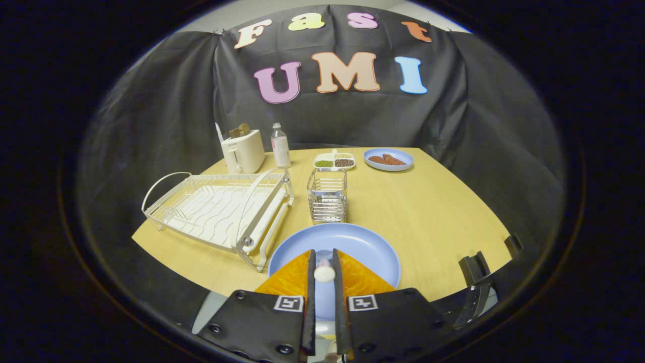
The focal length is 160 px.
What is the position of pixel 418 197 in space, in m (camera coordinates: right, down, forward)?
(0.255, 0.031, 0.400)

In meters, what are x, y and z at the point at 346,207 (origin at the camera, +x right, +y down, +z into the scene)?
(0.053, 0.056, 0.409)

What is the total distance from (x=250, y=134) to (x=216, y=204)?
32.2 cm

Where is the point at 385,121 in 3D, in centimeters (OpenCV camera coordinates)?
(31.9, -41.0, 77.6)

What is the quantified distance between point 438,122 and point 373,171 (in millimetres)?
609

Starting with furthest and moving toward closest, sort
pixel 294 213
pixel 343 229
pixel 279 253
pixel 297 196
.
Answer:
1. pixel 297 196
2. pixel 294 213
3. pixel 343 229
4. pixel 279 253

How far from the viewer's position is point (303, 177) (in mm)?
551

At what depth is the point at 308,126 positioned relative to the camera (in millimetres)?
867

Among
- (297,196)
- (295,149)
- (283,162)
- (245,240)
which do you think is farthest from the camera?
(295,149)

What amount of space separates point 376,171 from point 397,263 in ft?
1.269

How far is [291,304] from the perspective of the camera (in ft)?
0.201

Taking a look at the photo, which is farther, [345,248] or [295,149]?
[295,149]

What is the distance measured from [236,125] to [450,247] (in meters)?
1.217

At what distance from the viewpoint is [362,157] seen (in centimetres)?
65.4

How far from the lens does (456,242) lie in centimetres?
25.6

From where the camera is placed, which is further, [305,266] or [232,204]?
[232,204]

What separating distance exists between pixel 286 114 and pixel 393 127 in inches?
23.65

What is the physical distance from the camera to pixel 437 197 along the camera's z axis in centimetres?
38.7

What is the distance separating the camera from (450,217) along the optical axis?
1.043ft

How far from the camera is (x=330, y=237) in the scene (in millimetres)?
311

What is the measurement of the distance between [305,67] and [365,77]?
13.10 inches

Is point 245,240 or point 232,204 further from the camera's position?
point 232,204

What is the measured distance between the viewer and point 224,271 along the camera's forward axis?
24.7 cm
